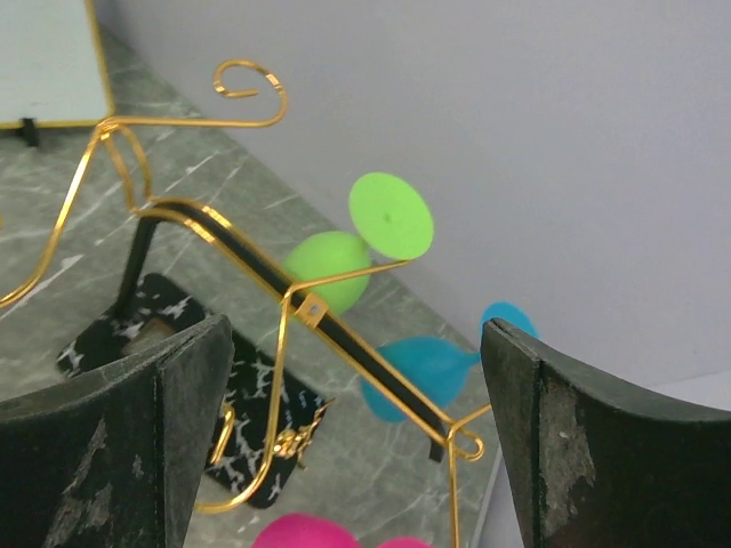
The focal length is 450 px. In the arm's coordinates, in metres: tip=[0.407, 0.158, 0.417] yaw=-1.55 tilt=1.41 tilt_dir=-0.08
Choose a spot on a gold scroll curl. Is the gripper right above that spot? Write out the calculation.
Gold scroll curl: at (112, 126)
Where the gripper would land: (174, 451)
Gap right in the image ≈ -0.106 m
Gap up in the image ≈ 0.142 m
Image right, in the arm's axes = (cos(yaw), sin(yaw)) = (cos(-1.55), sin(-1.55)) = (0.021, -1.000)
Image up, in the arm's axes = (-sin(yaw), cos(yaw)) = (1.000, 0.021)
Move = gap right × image right + gap up × image up = -0.106 × (0.021, -1.000) + 0.142 × (1.000, 0.021) = (0.140, 0.109) m
Goal = tip + move = (0.407, 0.158) + (0.140, 0.109) = (0.547, 0.267) m
Length of the move = √(0.140² + 0.109²) = 0.177 m
Lined up (within 0.02 m)? 0.177 ≥ 0.02, so no
